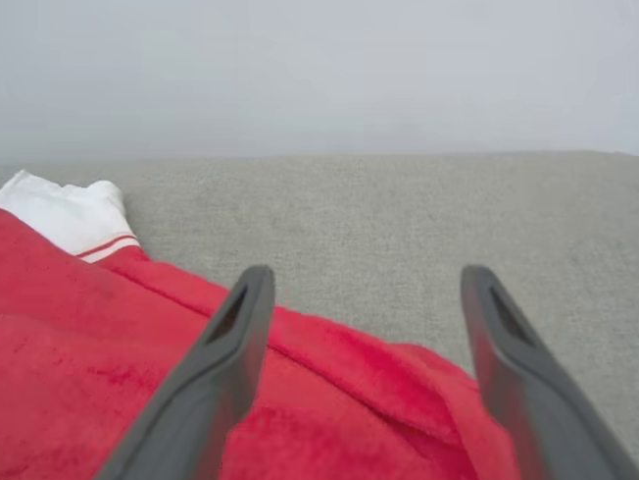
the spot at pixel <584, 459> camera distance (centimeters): 6
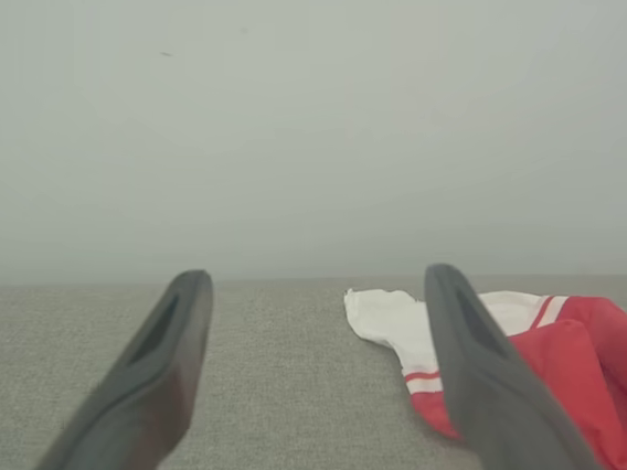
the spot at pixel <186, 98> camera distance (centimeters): 55
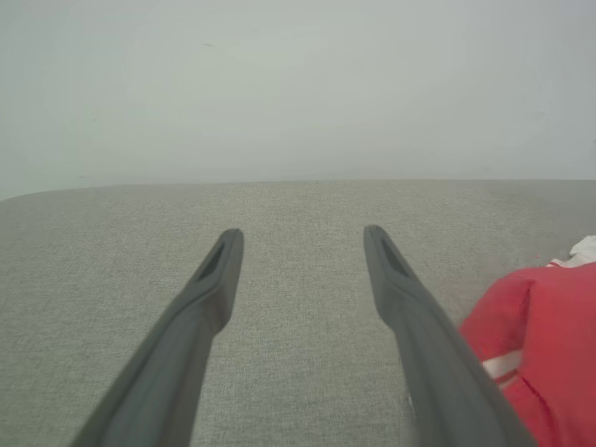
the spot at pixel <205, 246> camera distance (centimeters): 31
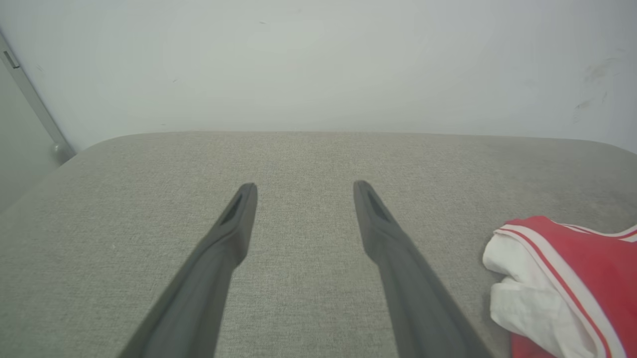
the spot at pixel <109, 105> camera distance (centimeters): 58
